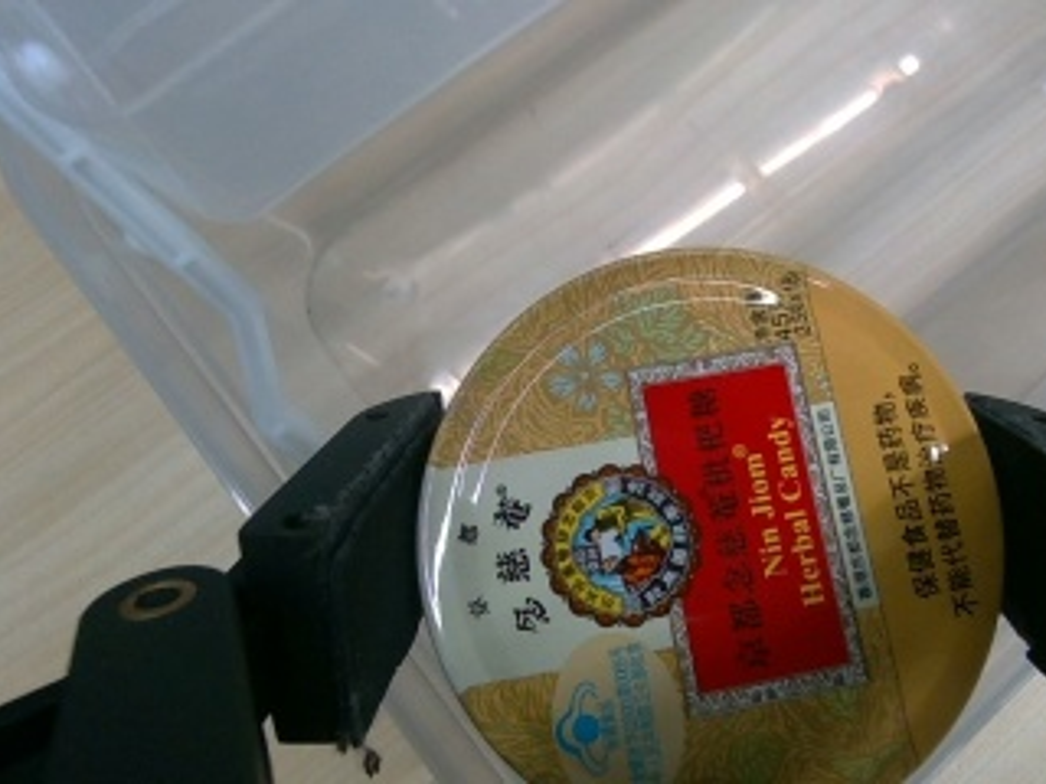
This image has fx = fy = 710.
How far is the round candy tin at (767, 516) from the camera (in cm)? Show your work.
Real size ~ 6.5 cm
Edge pixels: (423, 516), (998, 516)
Size in pixels = 998 - 423 = 575 px
Depth = focal length * real size / size in pixels = 710 * 6.5 / 575 = 8.0 cm
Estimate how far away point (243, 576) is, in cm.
6.7
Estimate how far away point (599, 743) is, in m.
0.076
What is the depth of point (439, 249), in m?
0.218
